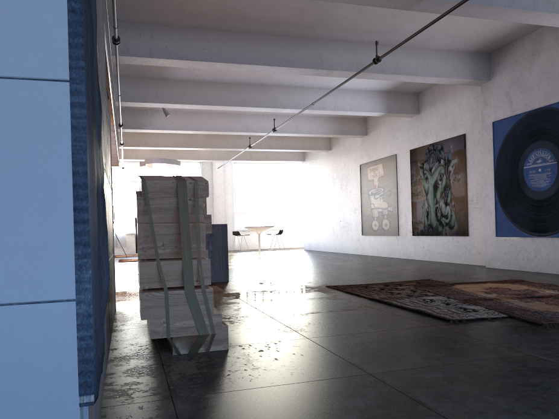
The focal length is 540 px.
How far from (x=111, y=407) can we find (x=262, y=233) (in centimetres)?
2079

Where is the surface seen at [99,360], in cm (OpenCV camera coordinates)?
(-60, 51, 182)

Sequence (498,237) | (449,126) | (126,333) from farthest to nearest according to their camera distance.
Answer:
(449,126) → (498,237) → (126,333)

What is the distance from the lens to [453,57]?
9647 millimetres

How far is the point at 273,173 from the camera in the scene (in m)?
23.8

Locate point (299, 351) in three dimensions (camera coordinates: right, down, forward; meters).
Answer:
(0.14, 0.98, 3.65)

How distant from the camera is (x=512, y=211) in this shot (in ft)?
30.3

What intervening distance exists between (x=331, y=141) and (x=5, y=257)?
1692cm

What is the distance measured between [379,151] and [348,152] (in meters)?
2.20

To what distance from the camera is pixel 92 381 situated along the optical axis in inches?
68.5

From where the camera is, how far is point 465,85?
10.9m

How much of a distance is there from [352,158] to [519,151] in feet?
25.3

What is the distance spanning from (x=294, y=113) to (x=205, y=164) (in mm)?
8798

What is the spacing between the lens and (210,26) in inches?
328

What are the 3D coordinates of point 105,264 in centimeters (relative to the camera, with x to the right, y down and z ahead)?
(-75, 24, 235)

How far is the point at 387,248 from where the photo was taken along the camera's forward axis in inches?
565

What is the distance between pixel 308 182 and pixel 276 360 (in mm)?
17334

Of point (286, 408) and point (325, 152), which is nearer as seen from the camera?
point (286, 408)

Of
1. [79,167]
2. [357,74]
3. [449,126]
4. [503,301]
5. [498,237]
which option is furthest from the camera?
[449,126]

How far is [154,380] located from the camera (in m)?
3.07

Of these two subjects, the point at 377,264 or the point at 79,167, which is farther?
the point at 377,264

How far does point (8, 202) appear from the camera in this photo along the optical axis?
5.57ft
